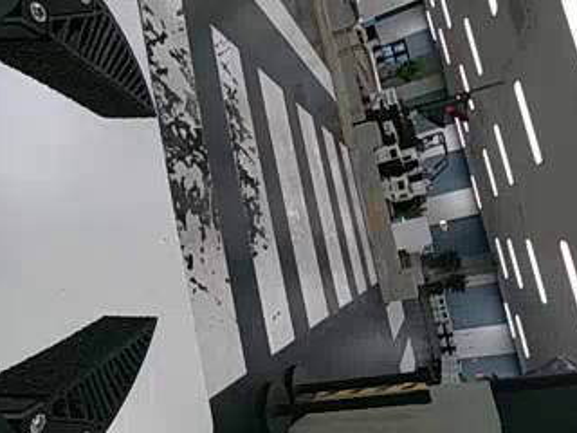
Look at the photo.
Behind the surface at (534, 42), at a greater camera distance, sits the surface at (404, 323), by 3.3m.
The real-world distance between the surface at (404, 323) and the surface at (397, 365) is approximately 1.9m.
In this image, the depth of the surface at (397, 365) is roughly 6.2m.
